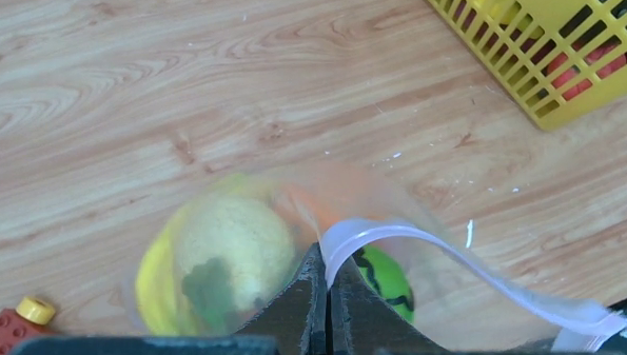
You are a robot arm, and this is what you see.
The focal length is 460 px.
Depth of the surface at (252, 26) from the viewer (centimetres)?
49.4
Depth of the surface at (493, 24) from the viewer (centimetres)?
42.8
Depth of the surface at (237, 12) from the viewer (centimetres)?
49.8
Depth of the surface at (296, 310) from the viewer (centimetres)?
9.1
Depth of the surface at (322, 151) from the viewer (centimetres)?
45.5
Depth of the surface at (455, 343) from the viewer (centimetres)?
40.4
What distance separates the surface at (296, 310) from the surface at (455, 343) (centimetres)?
36.3
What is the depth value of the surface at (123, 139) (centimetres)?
45.0
